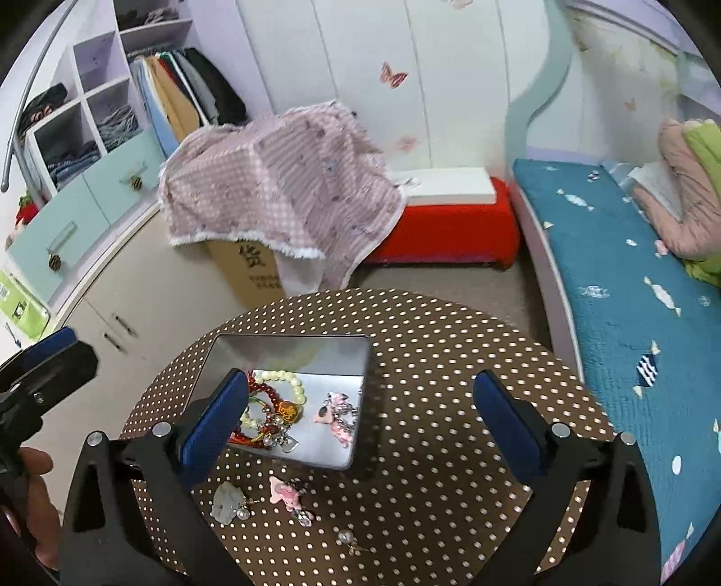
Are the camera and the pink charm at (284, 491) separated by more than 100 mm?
Yes

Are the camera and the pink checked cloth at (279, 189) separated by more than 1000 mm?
No

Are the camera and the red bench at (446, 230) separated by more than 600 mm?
Yes

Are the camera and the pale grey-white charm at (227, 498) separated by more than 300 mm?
No

